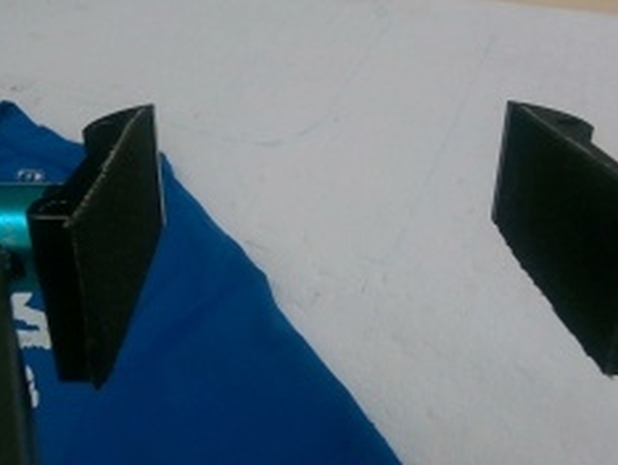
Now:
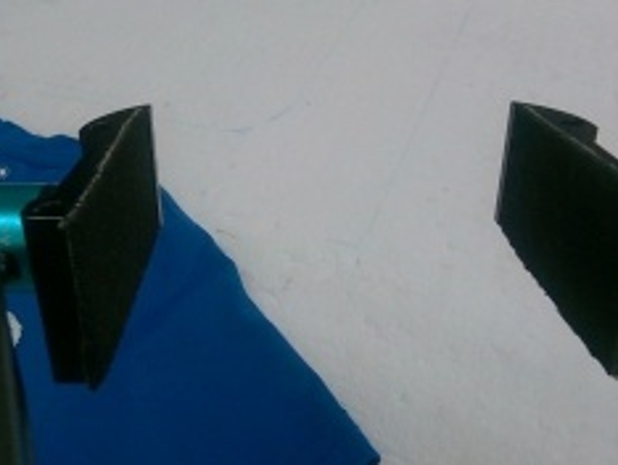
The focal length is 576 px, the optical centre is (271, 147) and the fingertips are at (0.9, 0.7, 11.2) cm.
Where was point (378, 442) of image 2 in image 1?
[405, 456]
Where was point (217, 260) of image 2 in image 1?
[248, 271]
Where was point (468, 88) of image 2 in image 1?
[494, 110]
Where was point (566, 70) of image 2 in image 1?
[591, 96]
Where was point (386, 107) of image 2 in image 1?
[413, 126]
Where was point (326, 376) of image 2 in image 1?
[353, 390]
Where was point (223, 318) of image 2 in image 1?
[252, 329]
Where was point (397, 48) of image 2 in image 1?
[423, 68]
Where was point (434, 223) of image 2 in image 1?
[459, 243]
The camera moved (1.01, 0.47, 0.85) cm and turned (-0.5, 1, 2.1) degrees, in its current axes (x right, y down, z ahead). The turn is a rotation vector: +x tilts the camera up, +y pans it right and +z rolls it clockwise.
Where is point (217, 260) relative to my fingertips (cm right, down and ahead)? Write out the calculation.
Same point in image 1: (248, 271)
Lens distortion: small
Corrected for the turn = (248, 271) rotated by (0.5, -1, -2.1) degrees = (242, 267)
Shift in x = 242 - 217 = 25 px
Pixels from centre = 242 - 271 = -29 px
Depth = (focal length · move right - pixels from centre · move ahead) / shift = (576 · 1.01 - (-29) · 0.85) / 25 = (581.76 - (-24.65)) / 25 = 606.41 / 25 = 24.3 cm
Right of the camera = (x - centre x) · depth / focal length = (217 - 271) · 24.3 / 576 = -2.3 cm
Down from the camera = (y - centre y) · depth / focal length = (260 - 147) · 24.3 / 576 = 4.8 cm
From the fingertips = (right, down, depth) - fingertips = (-2.3, 4.8, 24.3) - (0.9, 0.7, 11.2) = (-3.2, 4.1, 13.1) cm
If I closed now, would that point be between the fingertips? no
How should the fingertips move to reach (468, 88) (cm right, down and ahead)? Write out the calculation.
Same point in image 1: (494, 110)
Lens distortion: small
Corrected for the turn = (494, 110) rotated by (0.5, -1, -2.1) degrees = (481, 97)
Shift in x = 481 - 468 = 13 px
Pixels from centre = 481 - 271 = 210 px
Depth = (focal length · move right - pixels from centre · move ahead) / shift = (576 · 1.01 - 210 · 0.85) / 13 = (581.76 - 178.5) / 13 = 403.26 / 13 = 31.0 cm
Right of the camera = (x - centre x) · depth / focal length = (468 - 271) · 31.0 / 576 = 10.6 cm
Down from the camera = (y - centre y) · depth / focal length = (88 - 147) · 31.0 / 576 = -3.2 cm
From the fingertips = (right, down, depth) - fingertips = (10.6, -3.2, 31.0) - (0.9, 0.7, 11.2) = (9.7, -3.9, 19.8) cm
If I closed now, would that point be between the fingertips? no
